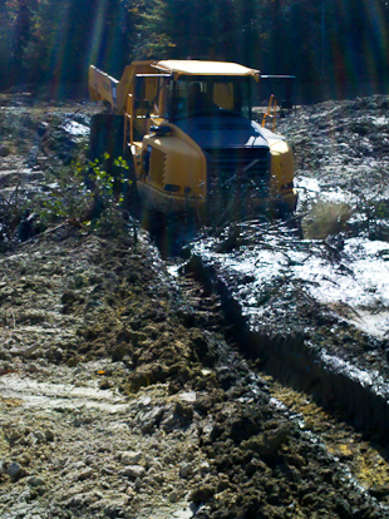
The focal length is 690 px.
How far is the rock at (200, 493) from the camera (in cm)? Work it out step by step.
Edge pixels: (191, 502), (212, 485)
Actual size ≈ 15.8 cm
Size in the image = √((212 − 191)² + (502 − 485)²) = 27 px
Distance from the camera = focal length × actual size ÷ size in the image = 690 × 15.8 ÷ 27 = 403.8 cm
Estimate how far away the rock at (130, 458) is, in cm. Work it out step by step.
Edge pixels: (120, 457), (141, 457)
Actual size ≈ 13.5 cm
Size in the image = 141 − 120 = 21 px
Distance from the camera = focal length × actual size ÷ size in the image = 690 × 13.5 ÷ 21 = 443.6 cm
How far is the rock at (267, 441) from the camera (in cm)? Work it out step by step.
Edge pixels: (240, 446), (288, 431)
Actual size ≈ 32.1 cm
Size in the image = √((288 − 240)² + (446 − 431)²) = 50 px
Distance from the camera = focal length × actual size ÷ size in the image = 690 × 32.1 ÷ 50 = 443.0 cm
